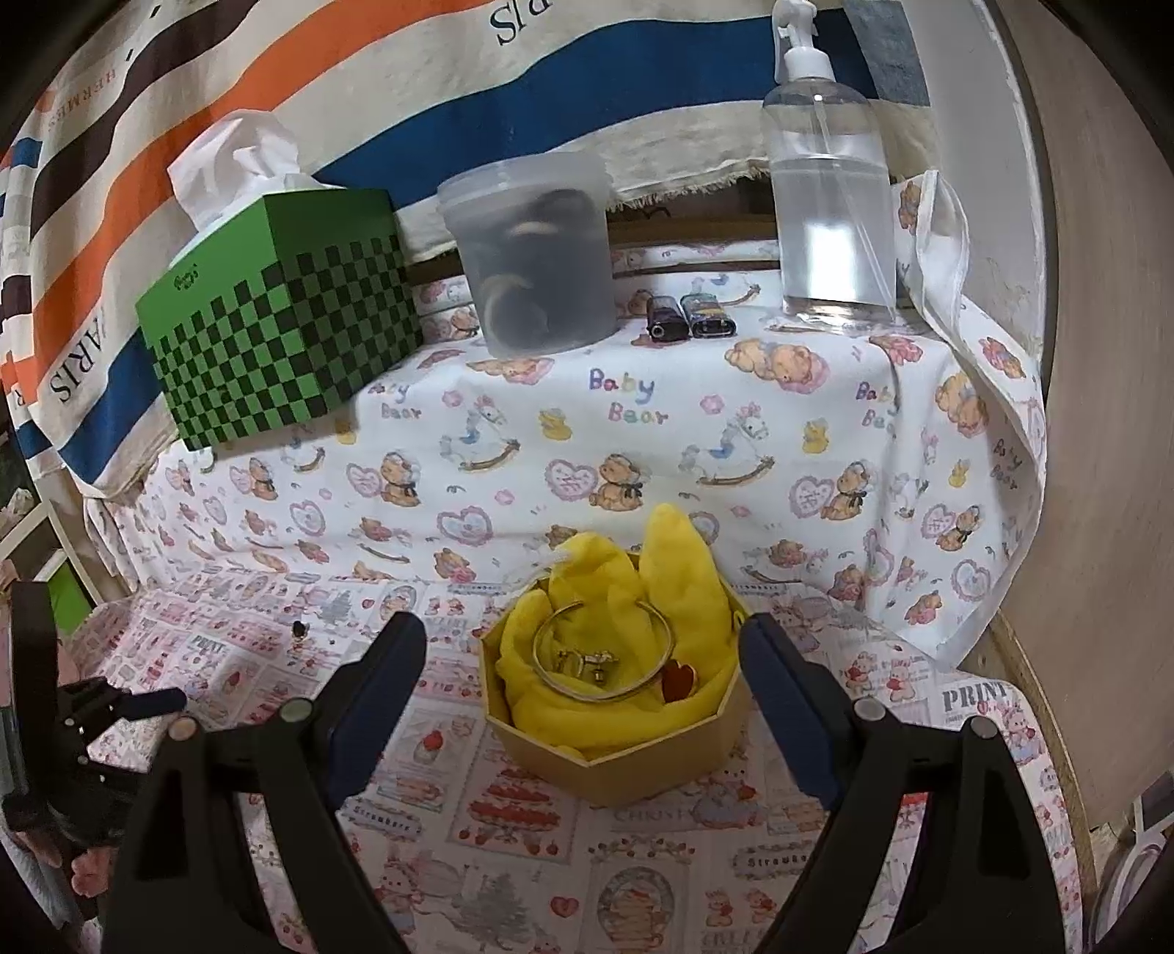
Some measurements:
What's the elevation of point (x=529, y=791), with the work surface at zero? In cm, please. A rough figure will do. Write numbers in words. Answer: Zero centimetres
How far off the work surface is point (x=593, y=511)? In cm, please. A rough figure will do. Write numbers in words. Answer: Six centimetres
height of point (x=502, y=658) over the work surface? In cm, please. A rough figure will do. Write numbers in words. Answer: Three centimetres
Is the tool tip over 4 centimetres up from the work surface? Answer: Yes
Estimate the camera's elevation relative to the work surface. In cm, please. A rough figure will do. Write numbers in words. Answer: Nineteen centimetres
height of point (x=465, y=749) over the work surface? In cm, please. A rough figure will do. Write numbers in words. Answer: Zero centimetres
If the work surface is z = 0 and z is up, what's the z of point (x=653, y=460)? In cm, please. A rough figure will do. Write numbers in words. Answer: Nine centimetres
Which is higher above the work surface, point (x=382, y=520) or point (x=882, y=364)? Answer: Point (x=882, y=364)
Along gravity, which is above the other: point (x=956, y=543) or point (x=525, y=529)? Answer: Point (x=525, y=529)
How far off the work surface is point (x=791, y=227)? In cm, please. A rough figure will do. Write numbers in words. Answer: Twenty centimetres
